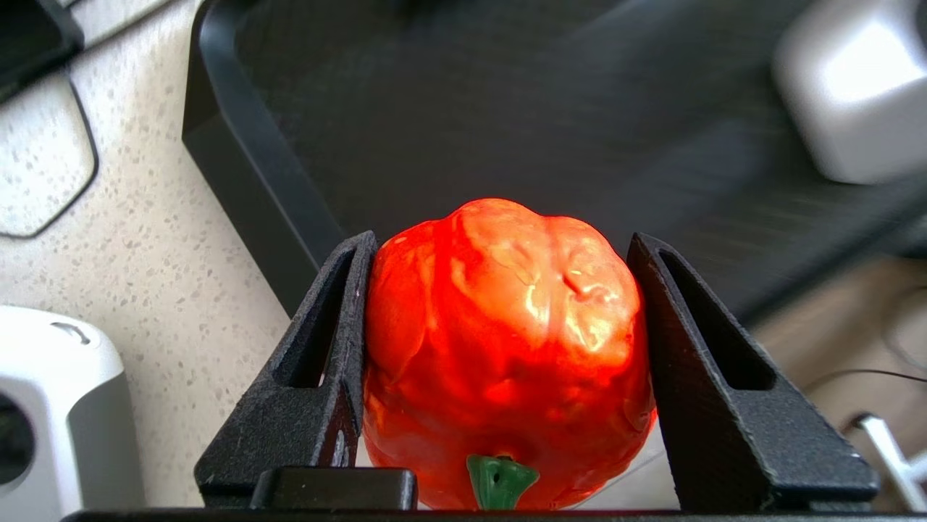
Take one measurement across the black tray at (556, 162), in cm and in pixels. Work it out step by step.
Actual size: about 31.8 cm
Edges: (197, 162), (811, 162)
Size in pixels = 811 - 197 = 614 px
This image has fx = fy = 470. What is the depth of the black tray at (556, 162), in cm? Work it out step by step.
Distance = focal length * actual size / size in pixels = 470 * 31.8 / 614 = 24.3 cm
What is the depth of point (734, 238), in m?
0.244
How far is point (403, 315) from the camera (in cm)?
9.3
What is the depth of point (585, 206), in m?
0.246
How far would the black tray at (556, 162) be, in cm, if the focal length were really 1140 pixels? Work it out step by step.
Distance = focal length * actual size / size in pixels = 1140 * 31.8 / 614 = 59.0 cm
